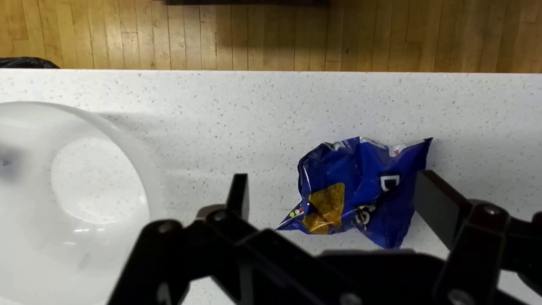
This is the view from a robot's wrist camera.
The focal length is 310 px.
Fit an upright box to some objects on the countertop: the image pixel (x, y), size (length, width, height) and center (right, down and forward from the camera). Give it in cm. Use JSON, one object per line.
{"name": "blue chip bag", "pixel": [366, 185], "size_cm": [13.3, 11.6, 5.7], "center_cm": [8.6, 3.4, 33.2]}

